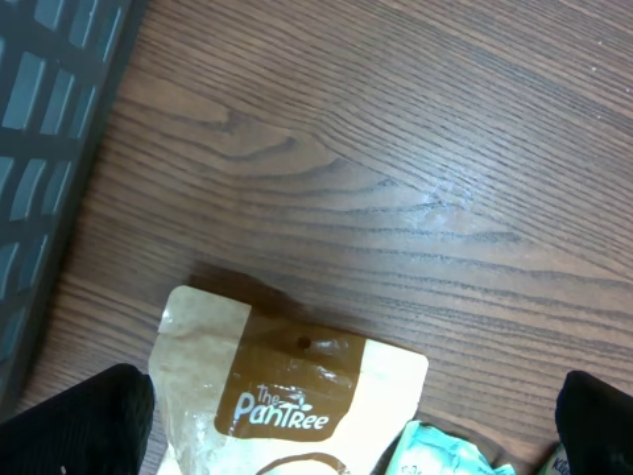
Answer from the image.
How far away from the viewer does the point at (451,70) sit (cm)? 24.3
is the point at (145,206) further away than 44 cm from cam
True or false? false
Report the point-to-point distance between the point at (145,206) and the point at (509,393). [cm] 24.9
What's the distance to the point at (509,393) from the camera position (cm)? 26.1
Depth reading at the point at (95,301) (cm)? 25.9
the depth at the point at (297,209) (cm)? 25.2
